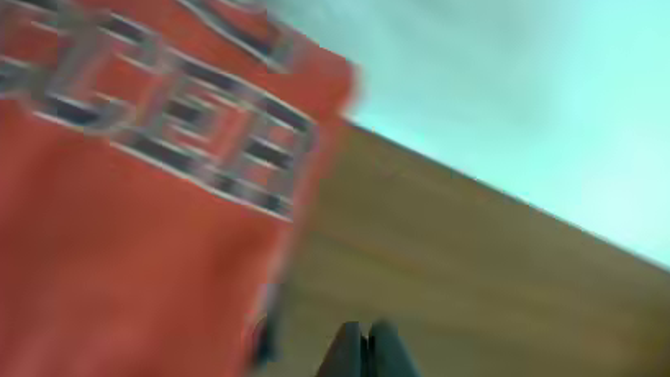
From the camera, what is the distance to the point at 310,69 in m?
0.266

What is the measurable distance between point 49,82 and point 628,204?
54.3 cm

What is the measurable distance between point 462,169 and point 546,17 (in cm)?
23.6

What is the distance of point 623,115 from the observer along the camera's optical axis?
395 mm

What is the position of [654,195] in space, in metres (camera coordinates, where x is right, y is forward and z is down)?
(0.322, 0.513, 0.008)

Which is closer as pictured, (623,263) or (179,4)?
(179,4)

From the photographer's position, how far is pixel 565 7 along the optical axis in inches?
11.90

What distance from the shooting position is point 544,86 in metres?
0.377

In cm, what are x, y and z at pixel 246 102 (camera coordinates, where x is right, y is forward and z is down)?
(-4.0, 24.5, -3.9)

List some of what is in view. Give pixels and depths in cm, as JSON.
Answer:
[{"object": "T-shirt", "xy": [43, 192], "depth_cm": 20.4}]

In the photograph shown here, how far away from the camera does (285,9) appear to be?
1.150ft

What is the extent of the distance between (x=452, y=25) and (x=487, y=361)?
0.327 metres

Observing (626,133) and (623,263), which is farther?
(623,263)

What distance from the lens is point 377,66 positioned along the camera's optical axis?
392 mm

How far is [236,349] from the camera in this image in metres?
0.243

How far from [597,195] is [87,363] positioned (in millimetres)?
495

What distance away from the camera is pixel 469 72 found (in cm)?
38.1

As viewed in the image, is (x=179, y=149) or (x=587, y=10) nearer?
(x=179, y=149)
